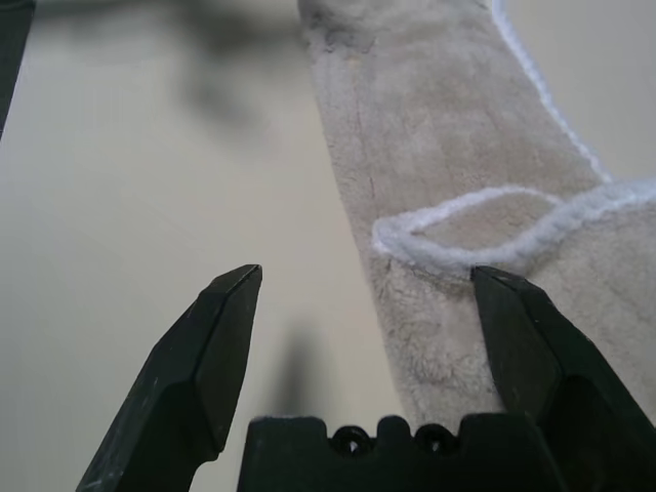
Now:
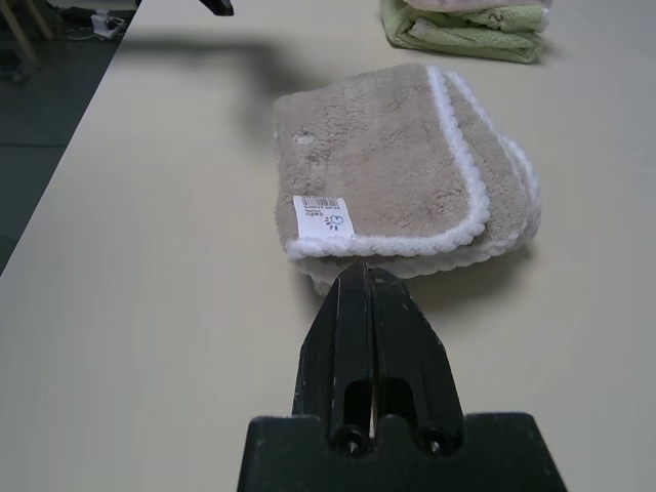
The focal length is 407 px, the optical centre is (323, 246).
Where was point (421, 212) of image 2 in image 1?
moved
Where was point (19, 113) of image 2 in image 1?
out of view
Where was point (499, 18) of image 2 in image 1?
out of view
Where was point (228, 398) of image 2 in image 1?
out of view
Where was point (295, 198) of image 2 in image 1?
moved
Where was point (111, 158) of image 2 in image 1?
[46, 234]
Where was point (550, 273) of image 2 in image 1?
out of view
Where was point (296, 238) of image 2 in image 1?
moved
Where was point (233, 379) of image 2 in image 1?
out of view
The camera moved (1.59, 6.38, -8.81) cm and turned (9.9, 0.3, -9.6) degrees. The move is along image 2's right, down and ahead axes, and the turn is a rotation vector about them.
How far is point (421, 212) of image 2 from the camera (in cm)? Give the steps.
In image 1: it moved, so can't triangulate
Estimated depth ≈ 19.4 cm
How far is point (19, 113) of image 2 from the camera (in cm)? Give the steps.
In image 1: out of view, so can't triangulate
Estimated depth ≈ 147.5 cm
